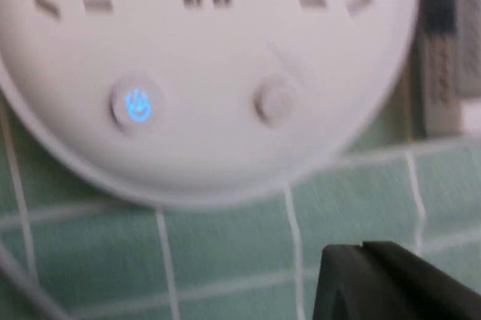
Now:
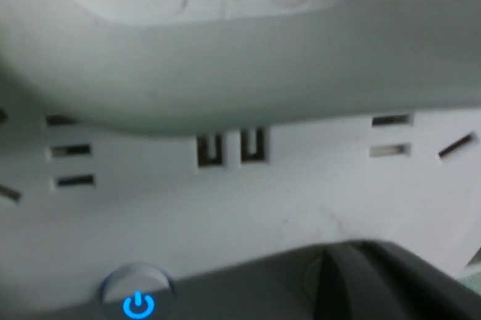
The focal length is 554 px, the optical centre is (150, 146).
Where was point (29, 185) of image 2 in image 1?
[66, 1]
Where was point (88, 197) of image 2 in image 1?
[105, 16]
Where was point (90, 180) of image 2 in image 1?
[109, 8]
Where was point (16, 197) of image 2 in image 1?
[56, 10]
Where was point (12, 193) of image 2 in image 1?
[53, 7]
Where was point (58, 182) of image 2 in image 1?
[87, 5]
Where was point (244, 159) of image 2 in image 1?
out of view
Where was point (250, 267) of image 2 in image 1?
[217, 86]
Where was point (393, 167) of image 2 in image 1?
[318, 18]
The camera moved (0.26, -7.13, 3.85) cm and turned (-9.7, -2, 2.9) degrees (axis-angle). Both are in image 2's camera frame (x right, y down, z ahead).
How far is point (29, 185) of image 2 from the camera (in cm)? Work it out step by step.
Same point in image 1: (66, 1)
Lens distortion: small
Without the rotation = (66, 1) rotated by (9.7, 2, -2.9) degrees = (71, -100)
Disparity in y = -100 - 185 = -285 px
Pixels from centre = -100 - 146 = -246 px
Depth = (focal length * move down - pixels from centre * move ahead) / disparity = (554 * (-7.13) - (-246) * 3.85) / (-285) = (-3950.02 - (-947.1)) / (-285) = -3002.92 / (-285) = 10.5 cm
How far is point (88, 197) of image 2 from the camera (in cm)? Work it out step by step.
Same point in image 1: (105, 16)
Lens distortion: small
Without the rotation = (105, 16) rotated by (9.7, 2, -2.9) degrees = (113, -85)
Disparity in y = -85 - 197 = -282 px
Pixels from centre = -85 - 146 = -231 px
Depth = (focal length * move down - pixels from centre * move ahead) / disparity = (554 * (-7.13) - (-231) * 3.85) / (-282) = (-3950.02 - (-889.35)) / (-282) = -3060.67 / (-282) = 10.9 cm
